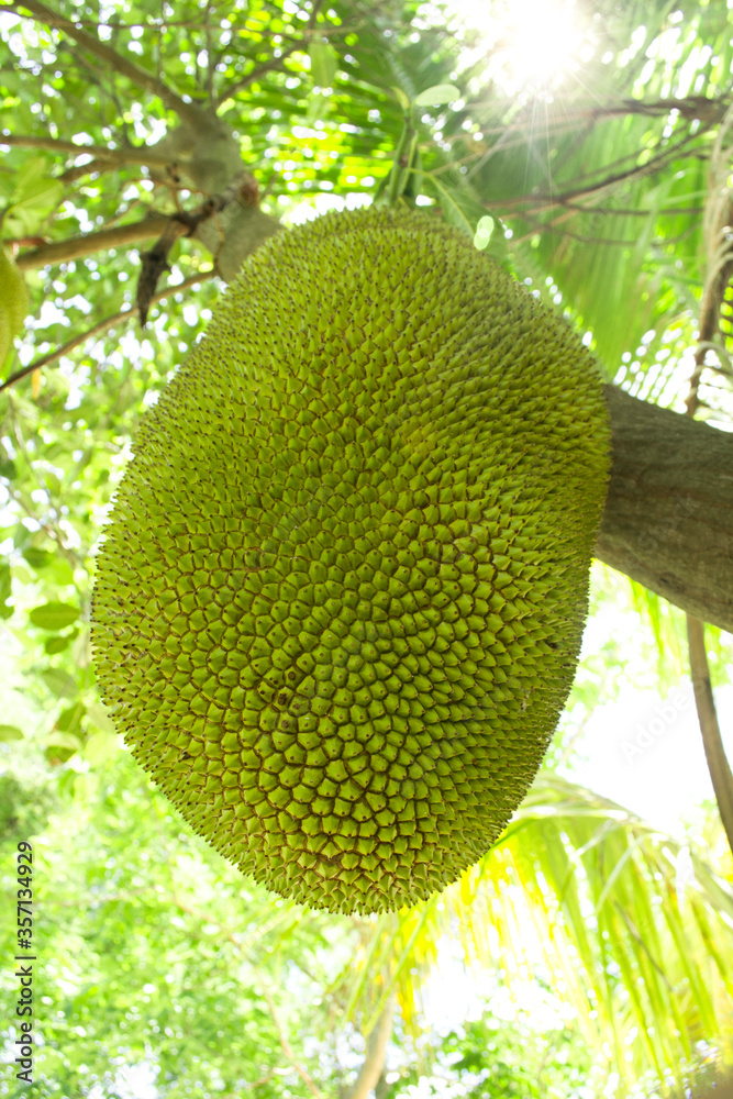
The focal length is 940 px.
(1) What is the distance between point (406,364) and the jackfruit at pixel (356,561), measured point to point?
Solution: 5.2 in.
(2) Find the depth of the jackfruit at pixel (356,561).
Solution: 21.9 in.
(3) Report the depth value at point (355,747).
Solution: 21.1 in.
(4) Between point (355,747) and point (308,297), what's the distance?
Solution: 11.7 in.
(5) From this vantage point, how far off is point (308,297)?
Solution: 24.7 in.
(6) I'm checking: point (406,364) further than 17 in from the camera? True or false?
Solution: True.
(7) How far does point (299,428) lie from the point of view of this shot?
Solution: 23.0 in.
